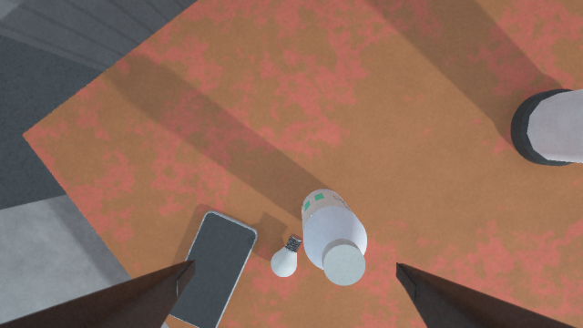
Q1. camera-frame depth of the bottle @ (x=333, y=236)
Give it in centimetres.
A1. Around 23.3 centimetres

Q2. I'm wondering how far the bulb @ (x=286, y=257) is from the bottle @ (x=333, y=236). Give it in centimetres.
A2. Around 14.1 centimetres

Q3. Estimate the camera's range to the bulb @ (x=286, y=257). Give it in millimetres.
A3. Around 356 millimetres

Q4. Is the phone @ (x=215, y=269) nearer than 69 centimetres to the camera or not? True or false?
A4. True

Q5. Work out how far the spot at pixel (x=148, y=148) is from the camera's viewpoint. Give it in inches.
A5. Around 14.9 inches

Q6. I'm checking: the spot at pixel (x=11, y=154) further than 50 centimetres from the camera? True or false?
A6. True

